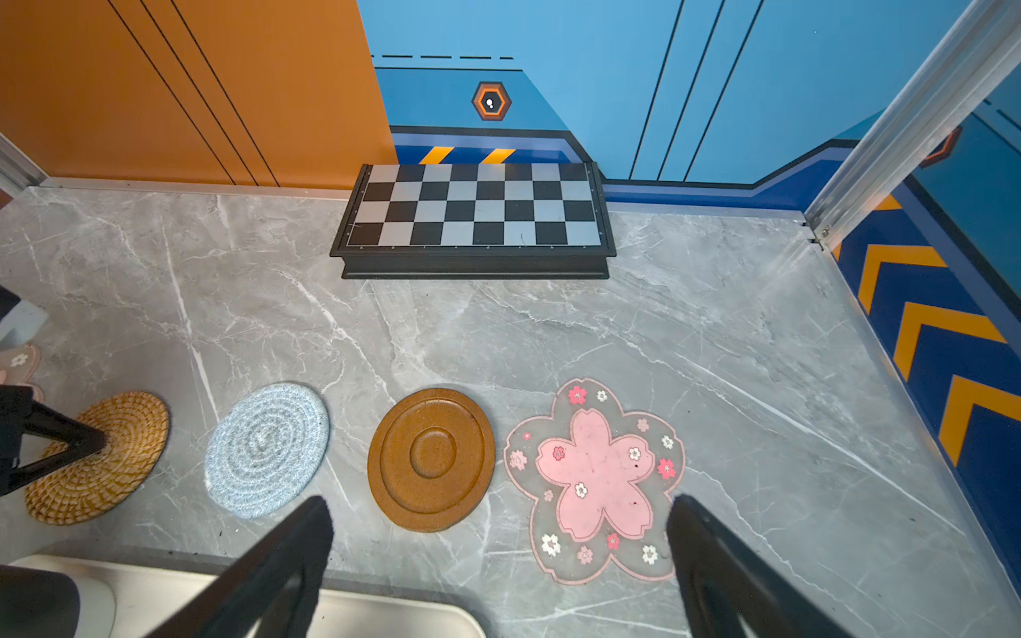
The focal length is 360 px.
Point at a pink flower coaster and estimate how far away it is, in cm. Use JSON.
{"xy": [593, 459], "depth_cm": 31.0}
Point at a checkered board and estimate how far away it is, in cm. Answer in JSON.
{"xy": [434, 204], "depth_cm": 43.8}
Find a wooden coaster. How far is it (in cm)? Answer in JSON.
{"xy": [431, 450], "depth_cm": 31.6}
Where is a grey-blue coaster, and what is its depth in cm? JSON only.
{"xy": [267, 446], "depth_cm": 31.8}
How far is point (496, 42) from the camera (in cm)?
38.3
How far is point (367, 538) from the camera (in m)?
0.284
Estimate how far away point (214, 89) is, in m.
0.449
